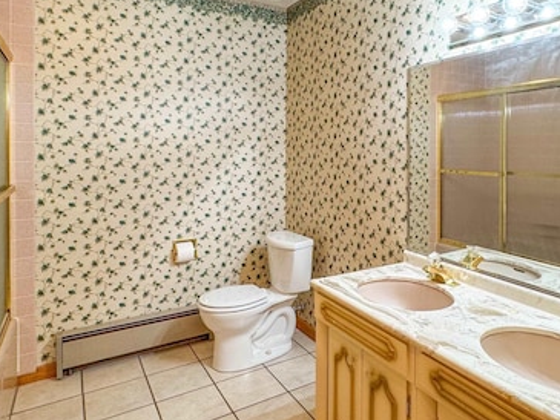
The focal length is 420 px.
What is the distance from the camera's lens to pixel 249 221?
10.9ft

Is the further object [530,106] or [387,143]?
[387,143]

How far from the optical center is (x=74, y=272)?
2.89 meters

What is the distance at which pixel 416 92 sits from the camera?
2.04 metres

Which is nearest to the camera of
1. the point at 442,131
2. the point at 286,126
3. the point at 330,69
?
the point at 442,131

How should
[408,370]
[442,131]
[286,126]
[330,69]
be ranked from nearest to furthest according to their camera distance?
[408,370]
[442,131]
[330,69]
[286,126]

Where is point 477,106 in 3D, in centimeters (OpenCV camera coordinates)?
(90, -47, 174)

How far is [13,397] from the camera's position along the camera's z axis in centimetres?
258

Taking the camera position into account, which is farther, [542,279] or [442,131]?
[442,131]

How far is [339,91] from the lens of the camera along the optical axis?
8.70 feet

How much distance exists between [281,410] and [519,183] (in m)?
1.71

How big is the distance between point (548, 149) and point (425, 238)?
2.54ft

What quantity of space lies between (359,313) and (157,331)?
1.92 meters

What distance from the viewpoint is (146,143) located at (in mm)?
2957

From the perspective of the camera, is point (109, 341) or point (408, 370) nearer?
point (408, 370)

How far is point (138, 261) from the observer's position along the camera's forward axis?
303 cm

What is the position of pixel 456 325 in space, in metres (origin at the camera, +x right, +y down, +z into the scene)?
(0.61, 0.40, 1.38)

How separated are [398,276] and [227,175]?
5.56 feet

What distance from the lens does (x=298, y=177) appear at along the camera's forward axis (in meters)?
3.22

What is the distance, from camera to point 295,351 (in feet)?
9.78

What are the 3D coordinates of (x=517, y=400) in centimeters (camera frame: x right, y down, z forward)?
(58, 46, 96)

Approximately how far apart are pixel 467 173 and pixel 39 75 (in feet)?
8.23

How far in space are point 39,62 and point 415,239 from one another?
7.93 feet
